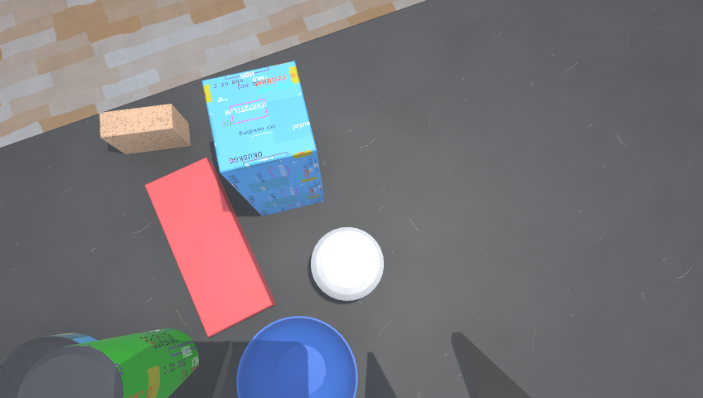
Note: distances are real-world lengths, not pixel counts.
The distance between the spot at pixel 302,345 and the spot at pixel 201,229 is 12.3 cm.
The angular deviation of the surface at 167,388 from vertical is 0°.
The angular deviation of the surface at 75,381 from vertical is 90°.
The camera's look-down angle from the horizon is 77°.
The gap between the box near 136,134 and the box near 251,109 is 5.3 cm.
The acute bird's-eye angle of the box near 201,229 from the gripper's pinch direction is 65°.
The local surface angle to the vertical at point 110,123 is 90°.
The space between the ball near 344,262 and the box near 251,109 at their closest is 3.1 cm.
